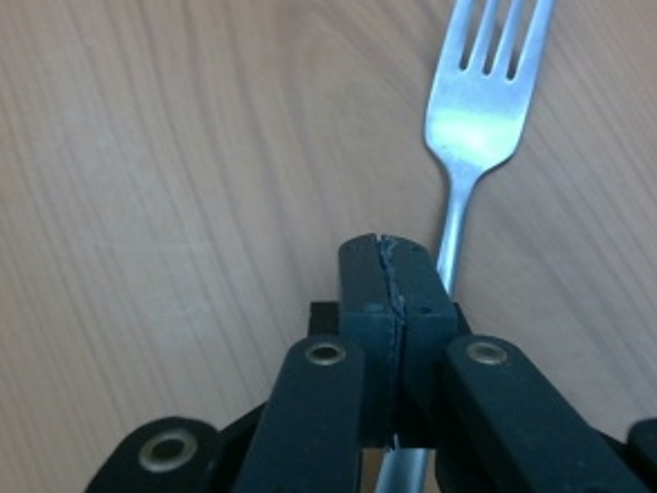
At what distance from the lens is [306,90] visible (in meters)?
0.126

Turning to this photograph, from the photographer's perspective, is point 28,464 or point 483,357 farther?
point 28,464

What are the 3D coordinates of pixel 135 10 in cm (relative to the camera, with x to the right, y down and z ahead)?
(-5.4, -6.6, 13.6)

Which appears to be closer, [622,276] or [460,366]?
[460,366]

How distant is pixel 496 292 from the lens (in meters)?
0.112

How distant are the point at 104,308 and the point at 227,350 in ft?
0.108

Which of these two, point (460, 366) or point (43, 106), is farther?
point (43, 106)

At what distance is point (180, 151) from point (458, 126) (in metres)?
0.071

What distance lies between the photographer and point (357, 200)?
119 mm

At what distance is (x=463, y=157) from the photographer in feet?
0.385

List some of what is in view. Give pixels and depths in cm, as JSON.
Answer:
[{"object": "fork", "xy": [474, 101], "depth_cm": 12.1}]

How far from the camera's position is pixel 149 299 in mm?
119

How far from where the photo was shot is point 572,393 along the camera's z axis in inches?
4.17

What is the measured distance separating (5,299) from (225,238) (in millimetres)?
57

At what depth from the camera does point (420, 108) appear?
0.403 feet

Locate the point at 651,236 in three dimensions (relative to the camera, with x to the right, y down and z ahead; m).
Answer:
(0.075, -0.002, 0.111)

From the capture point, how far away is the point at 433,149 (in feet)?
0.391

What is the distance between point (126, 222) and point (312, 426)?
8.8cm
